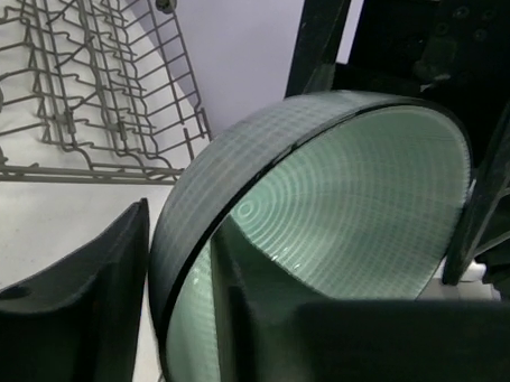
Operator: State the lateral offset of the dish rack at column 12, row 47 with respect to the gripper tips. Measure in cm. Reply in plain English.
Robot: With respect to the gripper tips, the lateral displacement of the dish rack is 18.2 centimetres left.
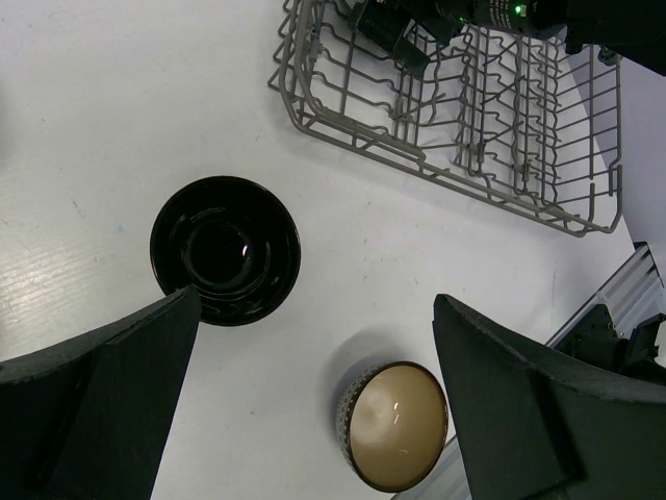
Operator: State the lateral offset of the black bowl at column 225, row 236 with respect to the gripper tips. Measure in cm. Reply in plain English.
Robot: With respect to the gripper tips, the lateral displacement of the black bowl at column 225, row 236 is 8.6 centimetres left.
